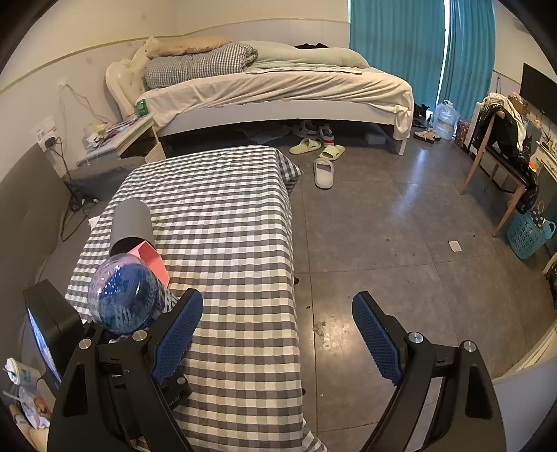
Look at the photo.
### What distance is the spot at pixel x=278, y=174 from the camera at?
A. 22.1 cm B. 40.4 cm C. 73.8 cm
B. 40.4 cm

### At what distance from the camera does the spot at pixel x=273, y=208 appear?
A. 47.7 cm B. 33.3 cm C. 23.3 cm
B. 33.3 cm

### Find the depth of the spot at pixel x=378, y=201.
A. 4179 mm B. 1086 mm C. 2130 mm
B. 1086 mm

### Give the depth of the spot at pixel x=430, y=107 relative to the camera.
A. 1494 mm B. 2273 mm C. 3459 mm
B. 2273 mm

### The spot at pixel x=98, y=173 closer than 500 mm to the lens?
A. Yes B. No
B. No

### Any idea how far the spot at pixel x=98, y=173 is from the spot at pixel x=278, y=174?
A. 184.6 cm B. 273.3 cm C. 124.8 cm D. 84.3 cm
D. 84.3 cm

